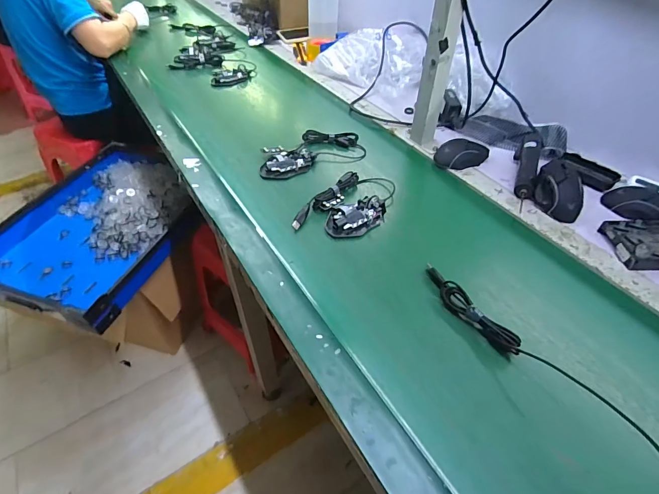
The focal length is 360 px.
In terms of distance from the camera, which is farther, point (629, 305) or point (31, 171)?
point (31, 171)

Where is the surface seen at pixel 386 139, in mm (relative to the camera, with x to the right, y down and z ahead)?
(126, -239, 807)

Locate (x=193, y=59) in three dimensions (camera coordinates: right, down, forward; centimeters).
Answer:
(-39.6, -54.4, 105.7)

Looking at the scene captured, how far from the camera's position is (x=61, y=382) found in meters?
1.155

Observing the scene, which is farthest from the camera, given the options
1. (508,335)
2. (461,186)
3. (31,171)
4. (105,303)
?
(31,171)

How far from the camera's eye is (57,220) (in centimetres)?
107.4

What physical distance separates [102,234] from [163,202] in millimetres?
188

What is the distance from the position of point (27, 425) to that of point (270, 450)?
28.06 inches

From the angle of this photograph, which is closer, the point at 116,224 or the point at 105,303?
the point at 105,303

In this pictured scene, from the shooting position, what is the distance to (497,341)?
45.9 cm

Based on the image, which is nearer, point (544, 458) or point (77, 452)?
point (544, 458)

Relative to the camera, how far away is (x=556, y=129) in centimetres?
76.6

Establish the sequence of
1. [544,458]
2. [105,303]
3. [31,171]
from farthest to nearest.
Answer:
[31,171] → [105,303] → [544,458]

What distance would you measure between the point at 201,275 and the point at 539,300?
0.875 metres

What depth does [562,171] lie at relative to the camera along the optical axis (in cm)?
63.5

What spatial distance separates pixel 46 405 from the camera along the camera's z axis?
43.35 inches

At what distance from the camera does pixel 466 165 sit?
2.320ft

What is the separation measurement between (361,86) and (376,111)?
12.2 centimetres

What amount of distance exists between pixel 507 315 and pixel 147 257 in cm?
83.0

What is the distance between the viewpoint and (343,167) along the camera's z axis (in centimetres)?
73.9

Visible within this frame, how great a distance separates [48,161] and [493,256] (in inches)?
62.16

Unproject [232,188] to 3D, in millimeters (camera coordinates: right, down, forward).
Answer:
(-181, -109, 681)

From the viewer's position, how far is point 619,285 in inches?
21.28
